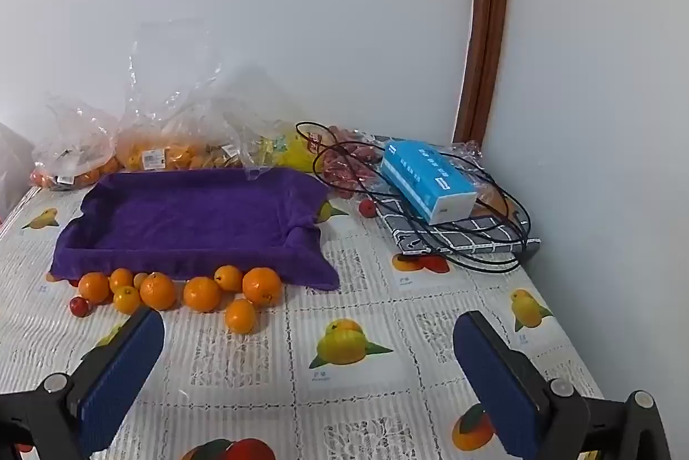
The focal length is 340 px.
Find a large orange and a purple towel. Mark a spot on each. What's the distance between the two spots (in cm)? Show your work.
Large orange: at (263, 288), depth ≈ 36.1 cm
Purple towel: at (183, 225), depth ≈ 48.7 cm
Difference across the image ≈ 15.2 cm
Depth difference = 48.7 - 36.1 = 12.6 cm
Distance = √(difference across the image² + depth difference²) = √(15.2² + 12.6²) = 19.7 cm
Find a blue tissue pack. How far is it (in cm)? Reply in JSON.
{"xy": [437, 189], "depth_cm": 46.6}
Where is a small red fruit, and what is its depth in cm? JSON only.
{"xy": [80, 308], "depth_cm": 33.4}
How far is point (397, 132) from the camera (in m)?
0.74
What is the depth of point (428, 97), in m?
0.70
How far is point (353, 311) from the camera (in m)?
0.38
